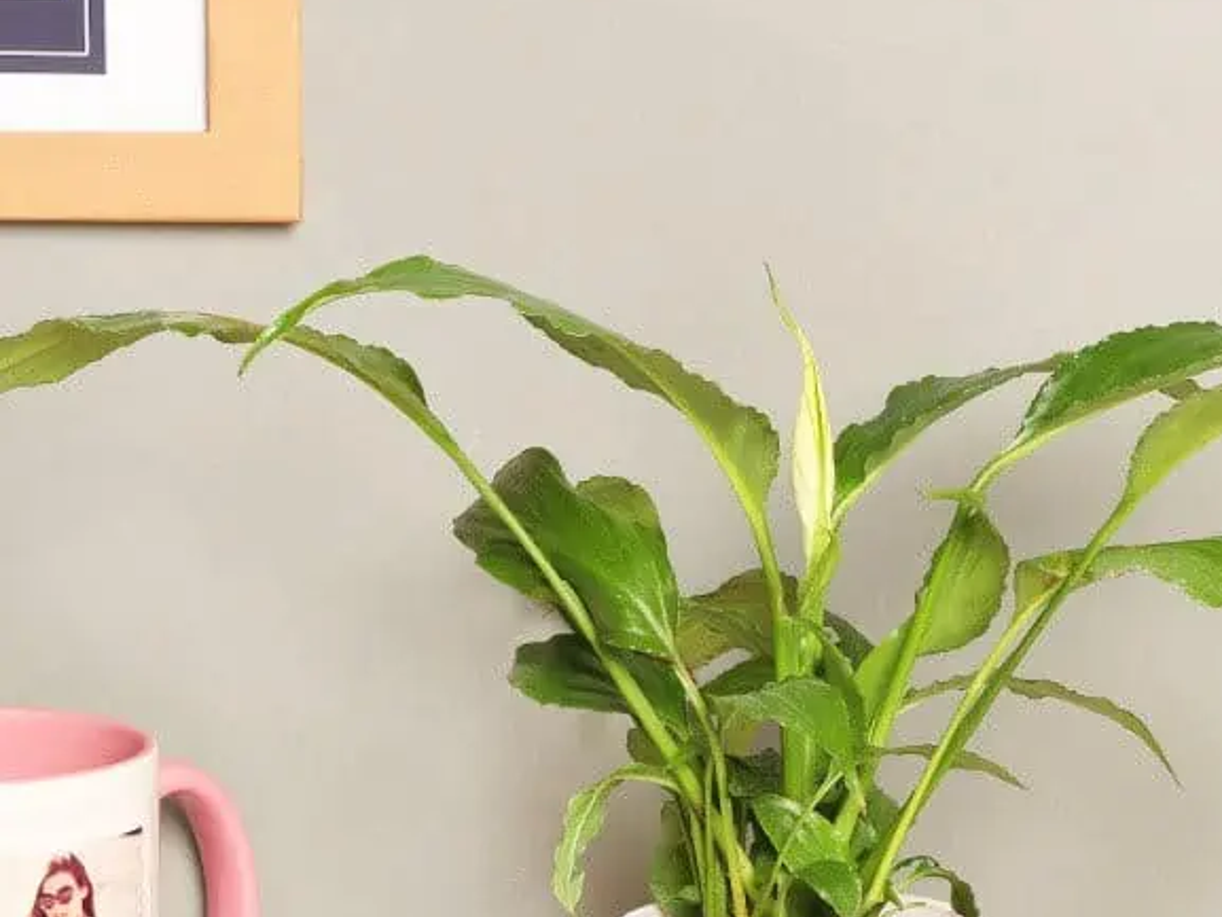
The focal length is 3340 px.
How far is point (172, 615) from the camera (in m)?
1.048
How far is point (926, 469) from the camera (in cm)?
104.3
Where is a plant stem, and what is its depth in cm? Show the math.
Location: (979, 687)
Endpoints: (865, 890), (1127, 492)
Size in pixels = sqrt((1127 - 865)**2 + (890 - 492)**2) = 476 px
Actual size ~ 13.3 cm
Distance from the camera = focal length * actual size / size in pixels = 3340 * 13.3 / 476 = 93.3 cm
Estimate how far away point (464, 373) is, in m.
1.038
